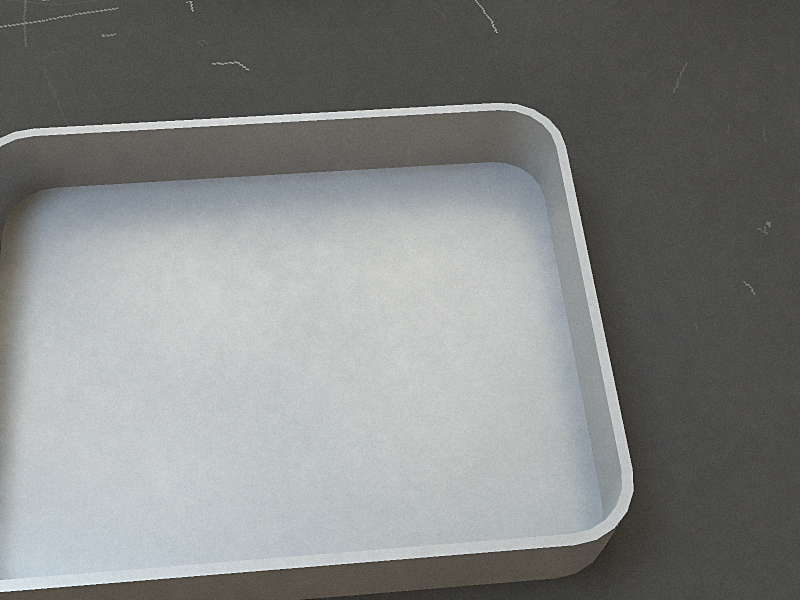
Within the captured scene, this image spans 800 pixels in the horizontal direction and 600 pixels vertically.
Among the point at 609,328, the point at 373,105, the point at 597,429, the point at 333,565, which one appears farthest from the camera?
the point at 373,105

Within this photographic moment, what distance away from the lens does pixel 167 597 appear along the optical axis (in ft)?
0.667

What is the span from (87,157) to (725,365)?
0.155 m

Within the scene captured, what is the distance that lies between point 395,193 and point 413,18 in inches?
2.40

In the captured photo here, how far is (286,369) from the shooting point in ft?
0.772

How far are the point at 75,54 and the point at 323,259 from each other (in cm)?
9.4

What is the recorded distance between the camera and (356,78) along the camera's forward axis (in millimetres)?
281

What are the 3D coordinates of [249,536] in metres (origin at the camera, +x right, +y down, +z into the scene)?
(-0.031, 0.048, 0.216)

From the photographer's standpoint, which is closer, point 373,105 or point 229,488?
point 229,488

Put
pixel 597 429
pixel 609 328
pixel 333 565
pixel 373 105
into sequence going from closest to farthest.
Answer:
pixel 333 565 < pixel 597 429 < pixel 609 328 < pixel 373 105

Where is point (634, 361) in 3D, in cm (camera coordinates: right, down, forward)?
(5.3, 1.4, 24.1)

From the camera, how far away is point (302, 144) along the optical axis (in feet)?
0.827

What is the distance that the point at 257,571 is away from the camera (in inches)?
7.61

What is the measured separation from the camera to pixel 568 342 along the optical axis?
0.240 metres

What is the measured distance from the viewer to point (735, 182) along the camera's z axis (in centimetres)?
26.7

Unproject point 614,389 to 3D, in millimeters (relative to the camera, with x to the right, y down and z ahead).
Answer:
(43, 18, 212)

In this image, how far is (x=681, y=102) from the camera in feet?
0.916

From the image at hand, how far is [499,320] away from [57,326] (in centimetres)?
10.0

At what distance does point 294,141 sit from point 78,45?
76 mm

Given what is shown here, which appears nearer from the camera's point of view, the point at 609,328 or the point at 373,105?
the point at 609,328

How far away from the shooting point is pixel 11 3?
0.957ft
